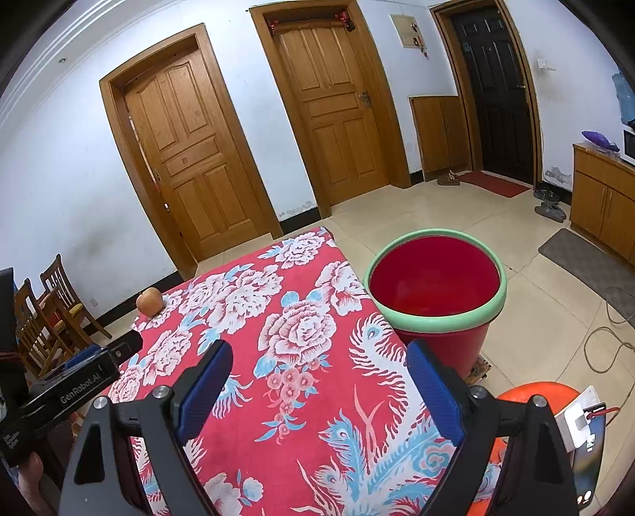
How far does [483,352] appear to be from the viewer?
0.697m

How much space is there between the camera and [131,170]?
4.444ft

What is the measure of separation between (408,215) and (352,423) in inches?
68.97

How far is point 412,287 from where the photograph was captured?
48.8cm

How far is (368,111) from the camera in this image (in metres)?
1.927

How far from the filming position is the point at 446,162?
2.135 metres

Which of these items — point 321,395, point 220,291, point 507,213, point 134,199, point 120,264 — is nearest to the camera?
point 321,395

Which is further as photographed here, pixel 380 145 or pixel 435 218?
pixel 380 145

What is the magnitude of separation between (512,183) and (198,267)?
3.182 meters

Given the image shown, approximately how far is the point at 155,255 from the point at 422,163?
2.651m

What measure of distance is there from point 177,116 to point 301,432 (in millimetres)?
2277

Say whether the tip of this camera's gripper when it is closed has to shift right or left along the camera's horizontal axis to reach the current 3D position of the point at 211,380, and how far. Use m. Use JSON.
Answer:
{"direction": "left", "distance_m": 0.045}

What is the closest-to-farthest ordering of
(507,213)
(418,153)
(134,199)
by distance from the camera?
(507,213) → (134,199) → (418,153)

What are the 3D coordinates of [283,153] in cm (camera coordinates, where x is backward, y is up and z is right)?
(-172.3, 96.0, -27.5)

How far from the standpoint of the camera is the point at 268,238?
2100 mm

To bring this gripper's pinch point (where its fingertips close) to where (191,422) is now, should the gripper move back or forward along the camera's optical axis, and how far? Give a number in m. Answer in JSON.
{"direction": "back", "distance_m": 0.065}

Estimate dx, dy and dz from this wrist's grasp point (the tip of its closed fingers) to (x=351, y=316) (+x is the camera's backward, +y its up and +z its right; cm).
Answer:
(-18.8, -1.8, 4.3)

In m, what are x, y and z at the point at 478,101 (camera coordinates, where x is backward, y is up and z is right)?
(-1.663, 1.864, 1.715)

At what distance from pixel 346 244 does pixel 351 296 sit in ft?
4.267

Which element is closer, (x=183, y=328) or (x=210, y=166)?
(x=183, y=328)

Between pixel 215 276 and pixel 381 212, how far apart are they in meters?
1.609

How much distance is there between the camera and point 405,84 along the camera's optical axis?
5.375ft

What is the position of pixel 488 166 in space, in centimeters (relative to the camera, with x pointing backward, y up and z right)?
(-206.4, 123.8, 193.7)

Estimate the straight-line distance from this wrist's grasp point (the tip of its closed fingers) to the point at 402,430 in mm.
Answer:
136

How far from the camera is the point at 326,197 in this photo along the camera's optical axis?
2047mm

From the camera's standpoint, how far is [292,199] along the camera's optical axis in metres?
1.940

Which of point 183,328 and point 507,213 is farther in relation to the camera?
point 507,213
